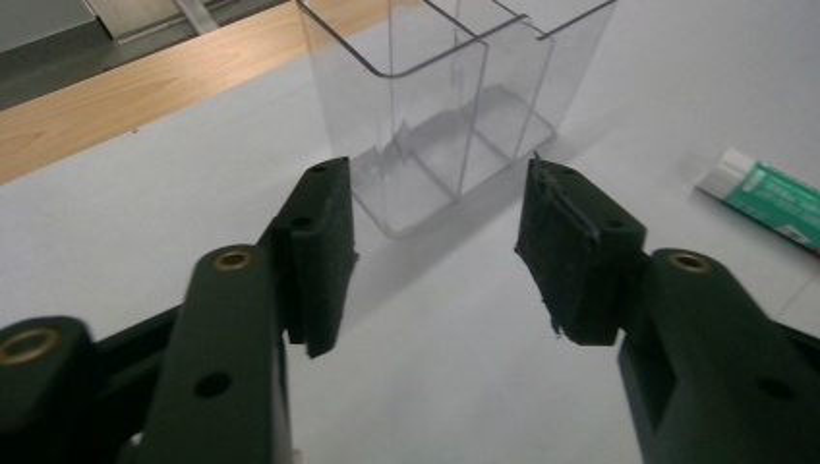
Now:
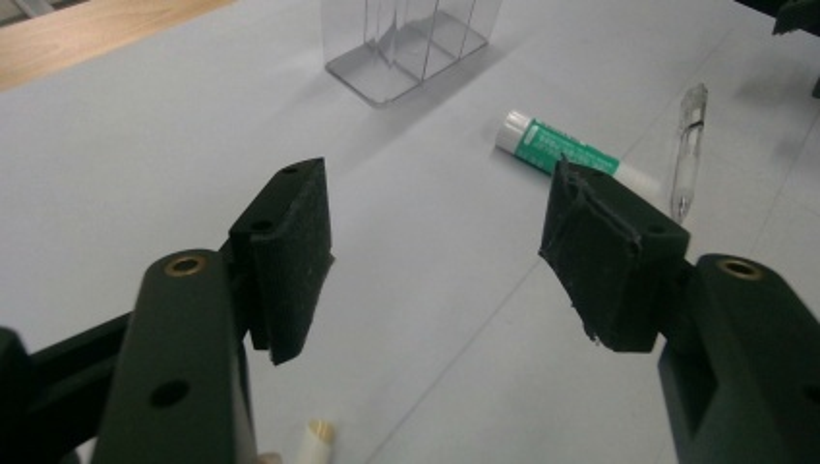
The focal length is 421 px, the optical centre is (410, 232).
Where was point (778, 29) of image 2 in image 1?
out of view
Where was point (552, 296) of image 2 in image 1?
hidden
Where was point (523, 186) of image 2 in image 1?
[728, 238]
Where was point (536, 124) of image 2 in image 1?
[762, 169]
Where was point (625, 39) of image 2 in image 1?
out of view
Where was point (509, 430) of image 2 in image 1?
out of view
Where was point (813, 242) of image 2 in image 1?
out of view
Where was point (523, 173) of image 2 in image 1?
[731, 222]
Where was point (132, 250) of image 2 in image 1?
hidden
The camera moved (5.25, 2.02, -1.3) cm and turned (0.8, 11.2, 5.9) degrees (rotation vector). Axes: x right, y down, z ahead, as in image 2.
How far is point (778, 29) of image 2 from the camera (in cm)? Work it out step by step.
Match in image 1: out of view, so can't triangulate
Depth ≈ 31.8 cm
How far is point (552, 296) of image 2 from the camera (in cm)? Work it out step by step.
Match in image 1: hidden, so can't triangulate
Depth ≈ 21.8 cm
